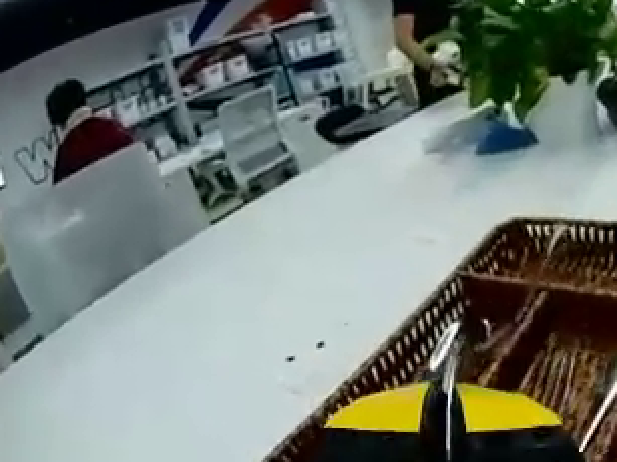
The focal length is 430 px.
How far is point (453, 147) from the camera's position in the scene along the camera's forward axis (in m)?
0.828

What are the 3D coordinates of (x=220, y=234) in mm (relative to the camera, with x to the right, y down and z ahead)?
(-184, 7, 864)

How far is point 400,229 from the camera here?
1.858 feet

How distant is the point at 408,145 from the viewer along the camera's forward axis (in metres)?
0.959

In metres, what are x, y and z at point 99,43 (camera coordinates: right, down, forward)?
(-2.126, -1.682, 3.445)

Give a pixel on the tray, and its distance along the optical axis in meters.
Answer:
(607, 346), 0.233 meters

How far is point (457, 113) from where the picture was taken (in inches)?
43.72

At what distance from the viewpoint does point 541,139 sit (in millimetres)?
654

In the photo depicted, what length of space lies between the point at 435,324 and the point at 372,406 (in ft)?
0.760

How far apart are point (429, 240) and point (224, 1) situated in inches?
171.89

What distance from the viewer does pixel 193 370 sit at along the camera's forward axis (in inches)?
17.41

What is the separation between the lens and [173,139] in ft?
12.955

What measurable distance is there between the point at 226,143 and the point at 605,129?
2169 mm

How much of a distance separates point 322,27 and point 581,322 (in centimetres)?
495.4

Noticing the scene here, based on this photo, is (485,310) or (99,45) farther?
(99,45)

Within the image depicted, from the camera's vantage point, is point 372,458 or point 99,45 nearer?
point 372,458

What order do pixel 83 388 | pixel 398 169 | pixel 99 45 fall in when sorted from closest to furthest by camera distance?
pixel 83 388, pixel 398 169, pixel 99 45

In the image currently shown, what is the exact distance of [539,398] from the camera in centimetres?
23.1
